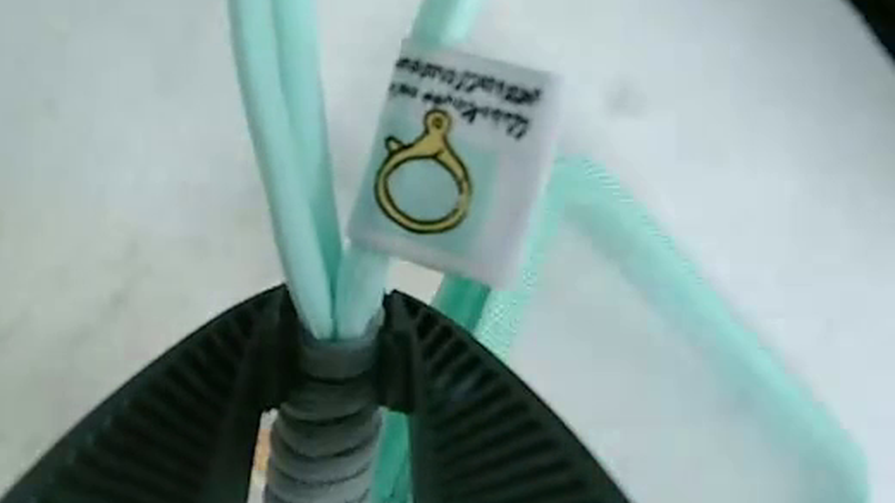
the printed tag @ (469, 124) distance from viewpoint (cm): 11
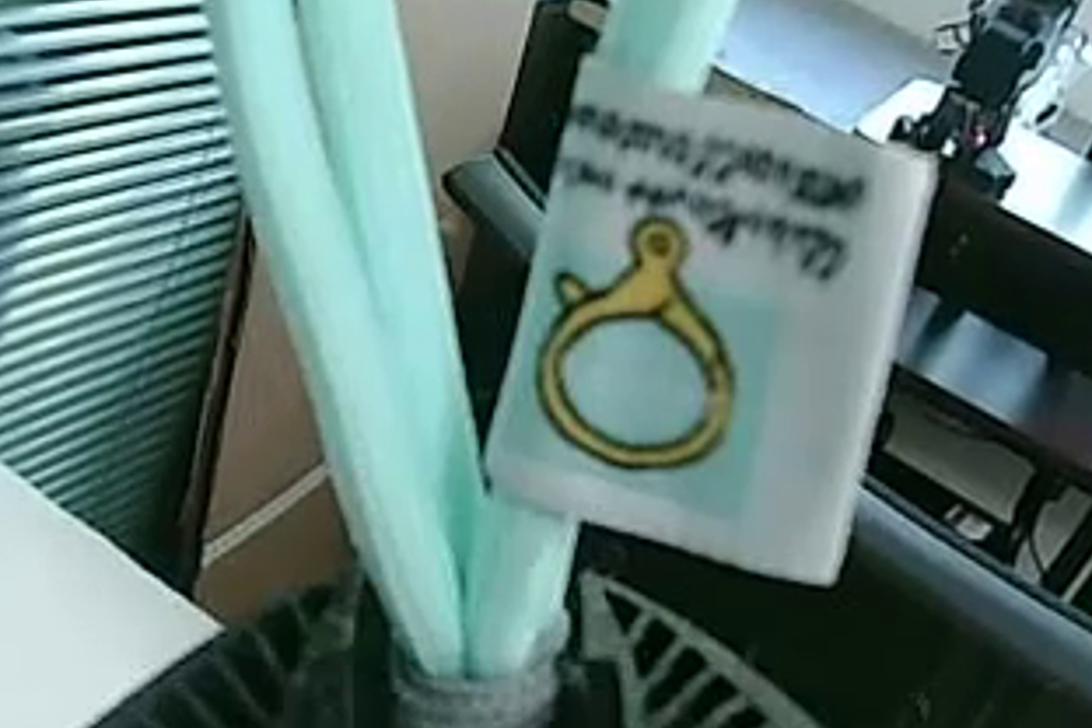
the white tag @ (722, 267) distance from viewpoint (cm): 11
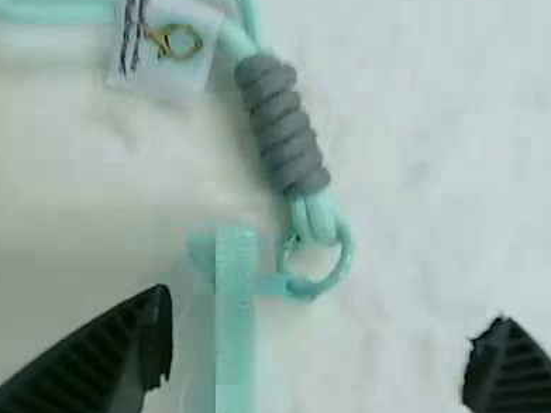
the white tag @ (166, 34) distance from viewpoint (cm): 20
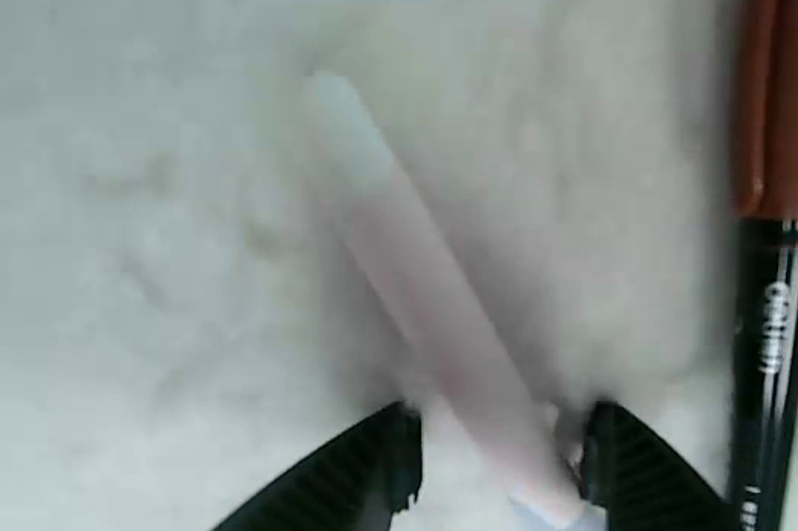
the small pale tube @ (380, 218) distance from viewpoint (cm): 12
